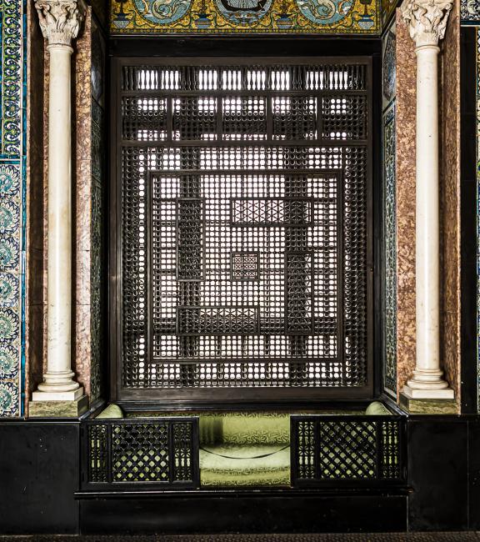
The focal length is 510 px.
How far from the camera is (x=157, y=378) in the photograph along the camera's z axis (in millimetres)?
4328

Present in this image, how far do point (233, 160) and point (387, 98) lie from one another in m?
1.37

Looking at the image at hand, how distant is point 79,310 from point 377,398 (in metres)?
2.54

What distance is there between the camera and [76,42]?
3.87 metres

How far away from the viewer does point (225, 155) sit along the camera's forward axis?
14.3 ft

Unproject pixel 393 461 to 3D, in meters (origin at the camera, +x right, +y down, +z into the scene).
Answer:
(1.08, 1.34, 3.59)

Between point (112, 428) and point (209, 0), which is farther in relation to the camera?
point (209, 0)

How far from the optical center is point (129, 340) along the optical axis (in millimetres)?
4336

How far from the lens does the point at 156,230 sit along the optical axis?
4.33m

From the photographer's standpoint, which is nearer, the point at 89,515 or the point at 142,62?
the point at 89,515

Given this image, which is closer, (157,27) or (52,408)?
(52,408)

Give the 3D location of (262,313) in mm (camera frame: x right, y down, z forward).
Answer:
(187, 364, 4328)

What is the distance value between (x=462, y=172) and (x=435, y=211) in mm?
326

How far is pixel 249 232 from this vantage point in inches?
171

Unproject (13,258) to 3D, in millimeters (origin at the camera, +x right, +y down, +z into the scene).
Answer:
(-1562, -89, 3525)

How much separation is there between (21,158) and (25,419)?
5.90 ft

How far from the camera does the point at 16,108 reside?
11.5ft

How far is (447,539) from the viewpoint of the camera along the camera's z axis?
3.44 metres

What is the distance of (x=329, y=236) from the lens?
434 centimetres

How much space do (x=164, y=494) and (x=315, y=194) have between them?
8.62ft

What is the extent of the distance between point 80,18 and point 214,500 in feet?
11.8
